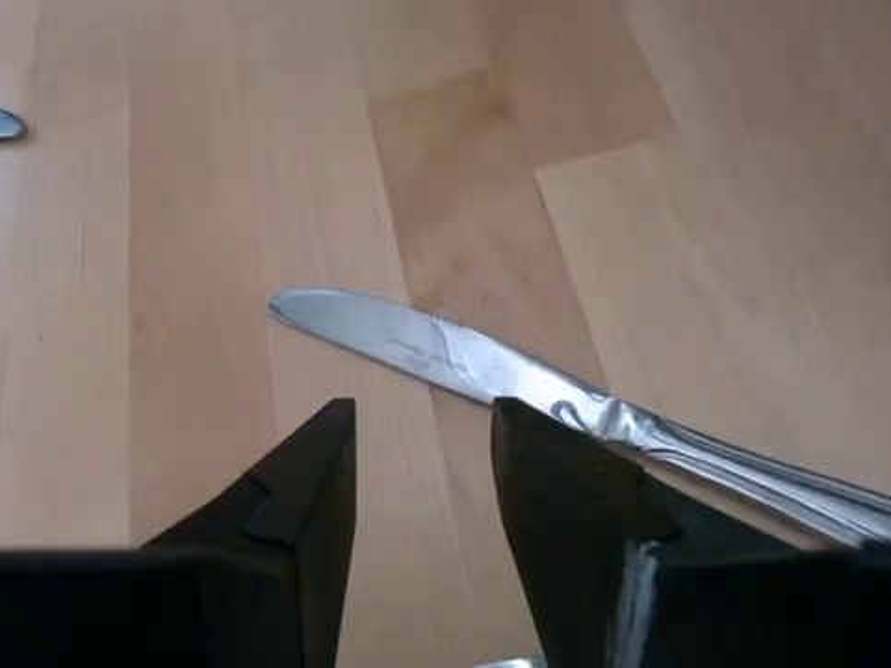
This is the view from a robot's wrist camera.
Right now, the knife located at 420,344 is 6.7 centimetres from the gripper tips.
